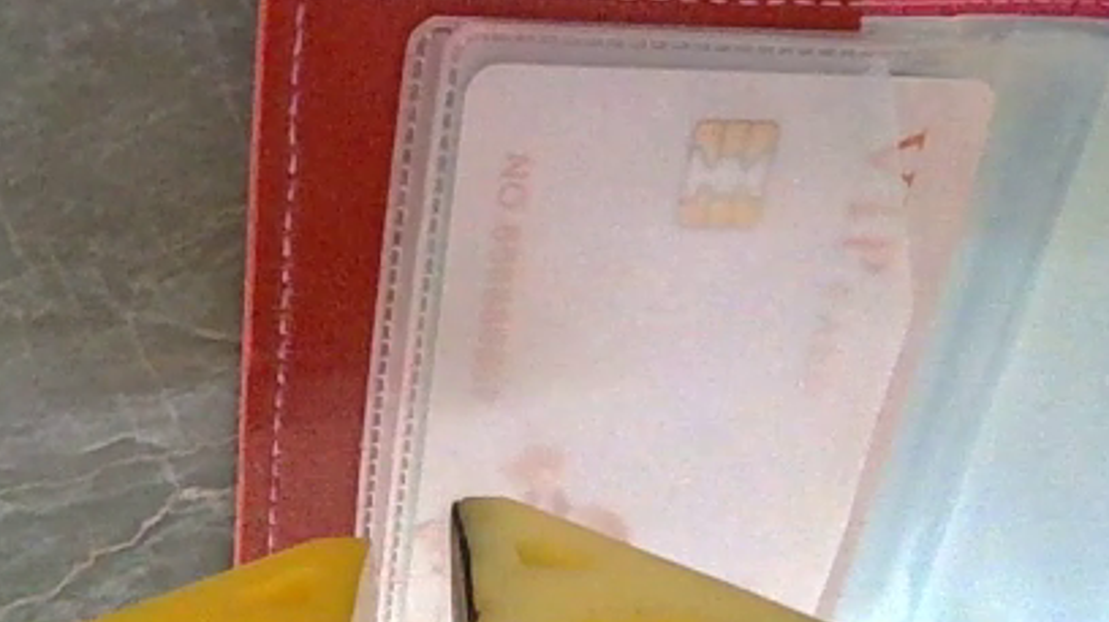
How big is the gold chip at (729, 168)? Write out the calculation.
Real size ≈ 1.2 cm
Edges: (719, 227), (739, 117)
Size in the image = sqrt((739 - 719)^2 + (227 - 117)^2) = 112 px
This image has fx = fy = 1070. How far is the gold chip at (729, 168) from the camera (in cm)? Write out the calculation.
Distance = focal length * real size / size in the image = 1070 * 1.2 / 112 = 11.5 cm
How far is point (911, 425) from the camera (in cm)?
12.9
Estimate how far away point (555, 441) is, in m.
0.116
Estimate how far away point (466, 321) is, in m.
0.109
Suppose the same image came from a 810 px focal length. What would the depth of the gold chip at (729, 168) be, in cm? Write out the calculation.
Distance = focal length * real size / size in the image = 810 * 1.2 / 112 = 8.7 cm
